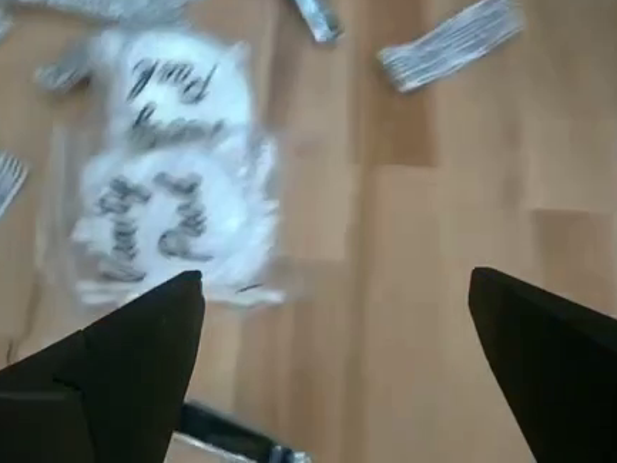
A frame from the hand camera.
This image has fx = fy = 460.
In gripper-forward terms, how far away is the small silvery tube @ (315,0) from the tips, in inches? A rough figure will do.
About 7 in, forward only.

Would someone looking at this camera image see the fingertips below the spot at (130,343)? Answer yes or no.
No.

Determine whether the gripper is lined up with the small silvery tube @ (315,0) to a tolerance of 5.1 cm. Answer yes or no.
no

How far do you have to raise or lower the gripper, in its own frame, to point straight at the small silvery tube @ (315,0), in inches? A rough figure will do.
Move 3 in up.

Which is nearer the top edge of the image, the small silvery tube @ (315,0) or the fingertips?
The small silvery tube @ (315,0) is nearer the top of the image than the fingertips.

